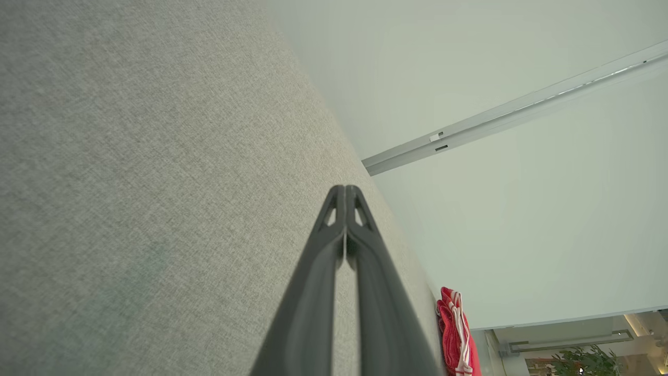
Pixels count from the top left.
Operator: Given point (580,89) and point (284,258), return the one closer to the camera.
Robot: point (284,258)
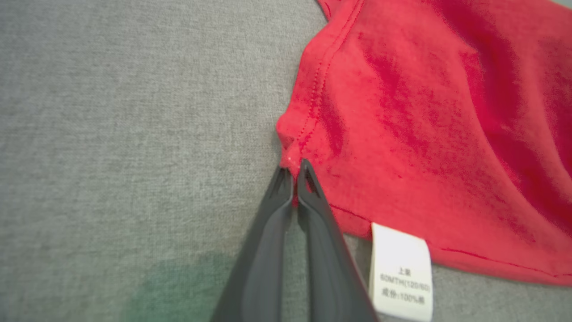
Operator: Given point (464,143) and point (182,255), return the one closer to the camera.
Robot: point (182,255)
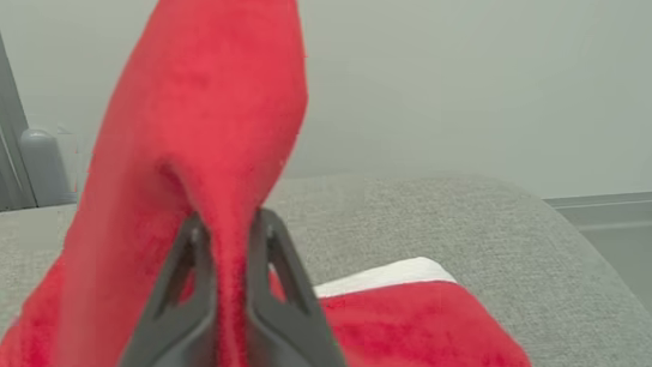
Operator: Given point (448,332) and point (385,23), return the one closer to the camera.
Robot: point (448,332)
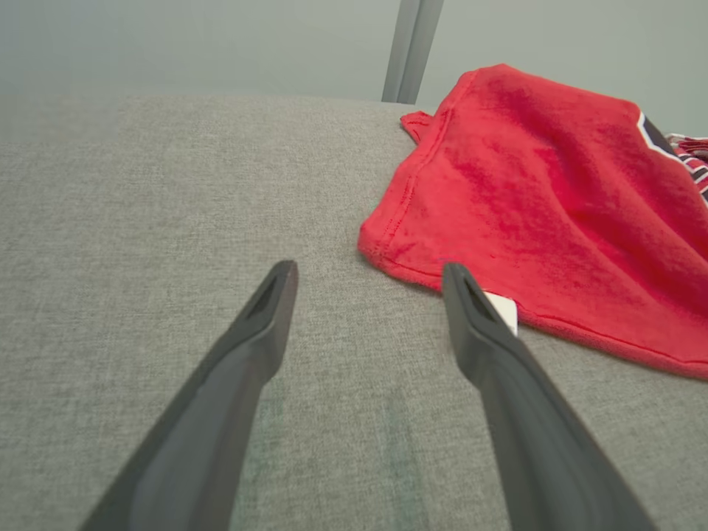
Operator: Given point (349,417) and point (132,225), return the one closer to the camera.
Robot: point (349,417)
